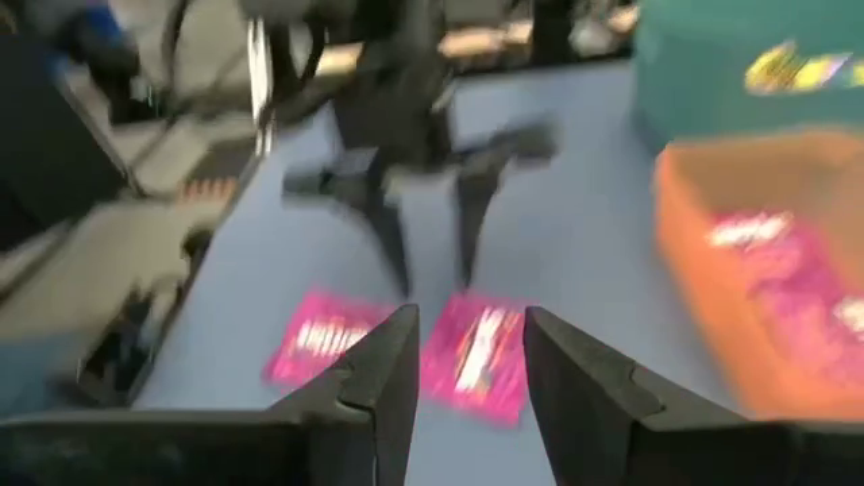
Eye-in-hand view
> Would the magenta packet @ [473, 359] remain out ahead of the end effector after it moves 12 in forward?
Nope.
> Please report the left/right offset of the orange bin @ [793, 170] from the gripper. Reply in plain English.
9.5 in to the right or so.
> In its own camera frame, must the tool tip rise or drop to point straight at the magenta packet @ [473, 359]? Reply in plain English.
Go down to aim at the magenta packet @ [473, 359].
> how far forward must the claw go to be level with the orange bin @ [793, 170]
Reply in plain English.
About 8.3 in along the axis.
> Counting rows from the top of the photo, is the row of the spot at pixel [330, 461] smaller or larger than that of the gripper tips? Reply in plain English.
The row number is larger for the spot at pixel [330, 461].
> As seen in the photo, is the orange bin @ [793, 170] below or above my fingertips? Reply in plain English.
The orange bin @ [793, 170] appears above the fingertips in the photo.
